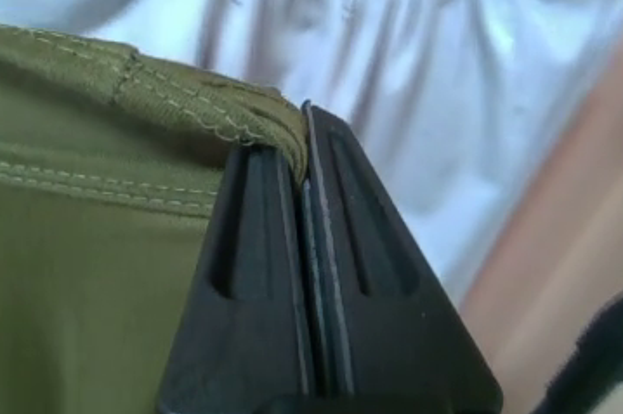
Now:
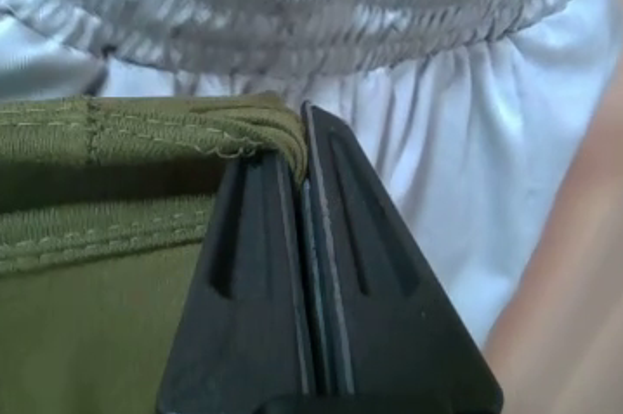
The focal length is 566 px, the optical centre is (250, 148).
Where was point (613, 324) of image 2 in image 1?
[588, 234]
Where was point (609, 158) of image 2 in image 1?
[597, 82]
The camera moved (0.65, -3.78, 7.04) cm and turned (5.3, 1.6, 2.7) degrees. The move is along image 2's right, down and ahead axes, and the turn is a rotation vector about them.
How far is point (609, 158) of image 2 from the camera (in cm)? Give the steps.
In image 1: (597, 82)
Lens distortion: small
With the camera's turn undone = (597, 82) rotated by (-5.3, -1.6, -2.7) degrees = (571, 120)
Parallax in x = 571 − 609 = -38 px
Pixels from centre = 571 − 250 = 321 px
Depth = (focal length × move right − pixels from centre × move ahead) / parallax = (566 × 0.65 − 321 × 7.04) / (-38) = (367.9 − 2259.84) / (-38) = -1891.94 / (-38) = 49.8 cm
